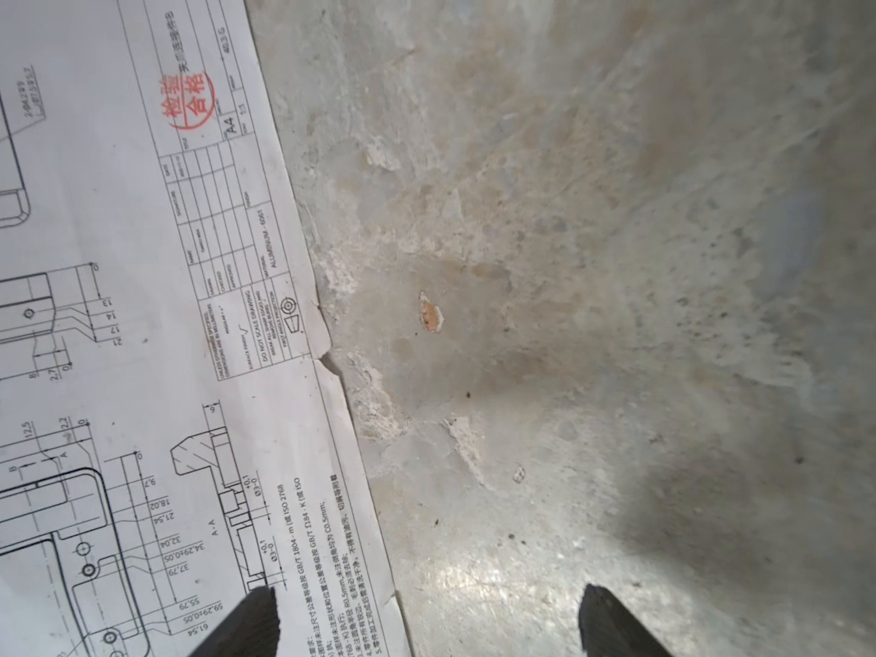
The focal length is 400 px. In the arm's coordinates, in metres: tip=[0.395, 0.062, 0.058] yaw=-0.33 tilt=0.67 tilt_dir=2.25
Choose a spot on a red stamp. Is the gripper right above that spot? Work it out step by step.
Red stamp: at (188, 90)
Where the gripper would land: (497, 529)
Offset right in the image ≈ -0.120 m
Offset up in the image ≈ 0.147 m
Image right, in the arm's axes = (cos(yaw), sin(yaw)) = (cos(-0.33), sin(-0.33)) = (0.946, -0.324)
Image up, in the arm's axes = (-sin(yaw), cos(yaw)) = (0.324, 0.946)
Move = offset right * image right + offset up * image up = -0.120 * (0.946, -0.324) + 0.147 * (0.324, 0.946) = (-0.066, 0.178) m
Goal = tip + move = (0.395, 0.062) + (-0.066, 0.178) = (0.329, 0.240) m
Distance to move = sqrt((-0.066)^2 + 0.178^2) = 0.190 m
Lined up (within 0.02 m)? 0.190 >= 0.02, so no
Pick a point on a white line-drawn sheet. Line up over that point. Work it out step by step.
White line-drawn sheet: at (121, 470)
Where the gripper would land: (497, 529)
Offset right in the image ≈ -0.135 m
Offset up in the image ≈ 0.010 m
Image right, in the arm's axes = (cos(yaw), sin(yaw)) = (cos(-0.33), sin(-0.33)) = (0.946, -0.324)
Image up, in the arm's axes = (-sin(yaw), cos(yaw)) = (0.324, 0.946)
Move = offset right * image right + offset up * image up = -0.135 * (0.946, -0.324) + 0.010 * (0.324, 0.946) = (-0.124, 0.053) m
Goal = tip + move = (0.395, 0.062) + (-0.124, 0.053) = (0.271, 0.115) m
Distance to move = sqrt((-0.124)^2 + 0.053^2) = 0.135 m
Lined up already (within 0.02 m)? 0.135 >= 0.02, so no
